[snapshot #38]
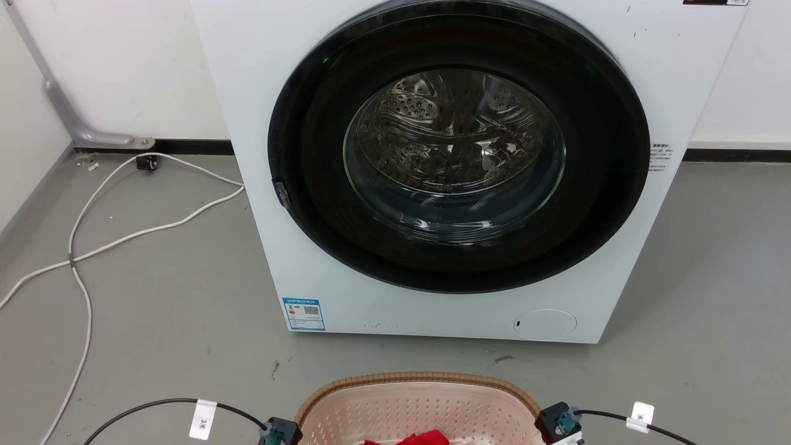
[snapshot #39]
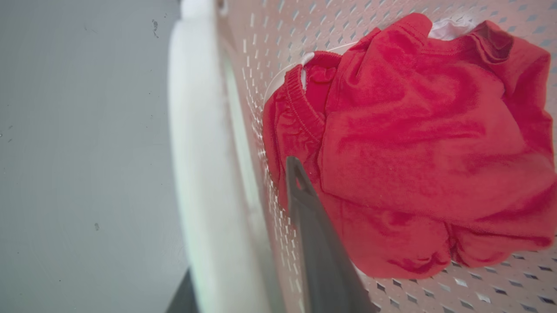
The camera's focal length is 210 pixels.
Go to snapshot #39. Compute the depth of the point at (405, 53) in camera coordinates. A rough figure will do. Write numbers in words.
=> Twenty-one centimetres
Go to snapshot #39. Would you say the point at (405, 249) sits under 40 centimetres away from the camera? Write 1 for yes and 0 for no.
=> 1
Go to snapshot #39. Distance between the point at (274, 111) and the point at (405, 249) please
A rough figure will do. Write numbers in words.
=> Eighteen centimetres
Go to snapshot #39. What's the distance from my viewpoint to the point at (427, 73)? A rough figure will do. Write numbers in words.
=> Twenty-one centimetres
